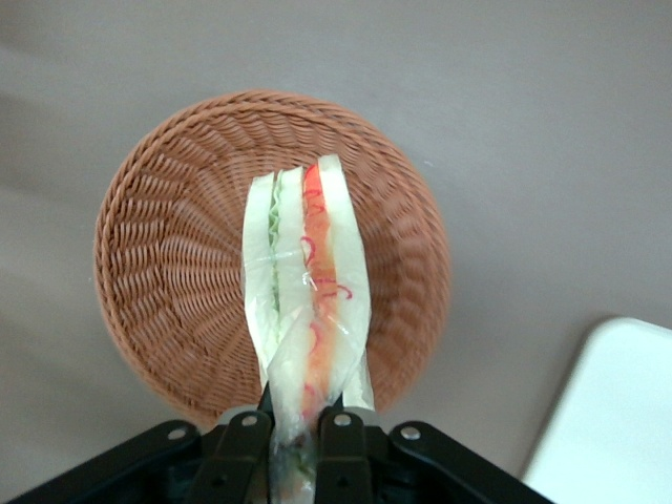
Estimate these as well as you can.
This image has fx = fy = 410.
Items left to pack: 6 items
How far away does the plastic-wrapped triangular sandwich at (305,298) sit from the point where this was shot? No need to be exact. 15 cm.
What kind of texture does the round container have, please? It has a woven, wicker-like texture with a braided-looking rim.
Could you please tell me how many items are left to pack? There are 6 items left to pack.
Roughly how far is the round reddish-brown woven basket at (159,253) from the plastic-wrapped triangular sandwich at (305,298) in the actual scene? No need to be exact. 27 cm.
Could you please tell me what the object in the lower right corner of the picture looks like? It is a plain white, flat-looking object with a rounded corner, only partly in view.
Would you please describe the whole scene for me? A sandwich in clear plastic wrap is held by a black gripper above a round, reddish-brown woven basket. The basket rests on a plain grey surface. Part of a white object with a rounded corner shows at the lower right.
